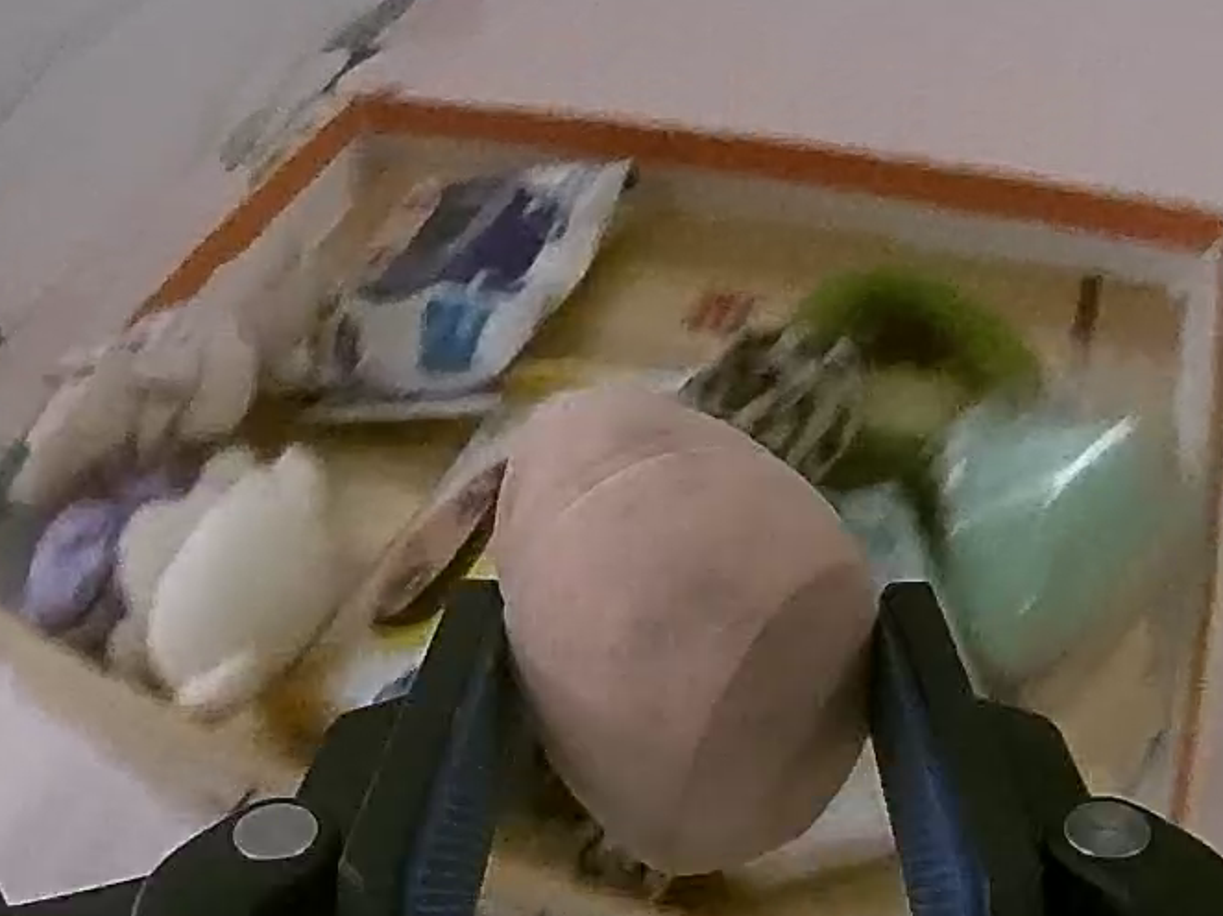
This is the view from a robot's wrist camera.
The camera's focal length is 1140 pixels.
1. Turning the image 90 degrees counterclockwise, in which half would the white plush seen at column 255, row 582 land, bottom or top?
bottom
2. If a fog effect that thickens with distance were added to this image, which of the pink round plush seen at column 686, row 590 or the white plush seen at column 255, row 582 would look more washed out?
the white plush
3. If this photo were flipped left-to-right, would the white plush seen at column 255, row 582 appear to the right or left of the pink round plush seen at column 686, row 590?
right
